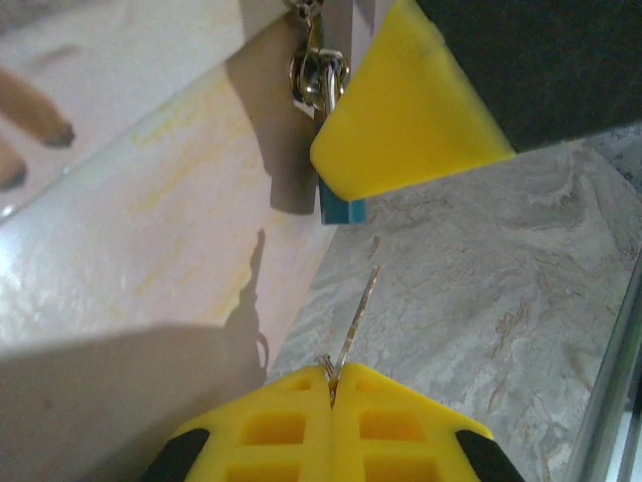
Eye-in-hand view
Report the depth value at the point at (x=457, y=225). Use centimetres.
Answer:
34.4
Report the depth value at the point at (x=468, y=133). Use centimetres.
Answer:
7.0
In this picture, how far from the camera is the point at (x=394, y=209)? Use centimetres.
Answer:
32.0
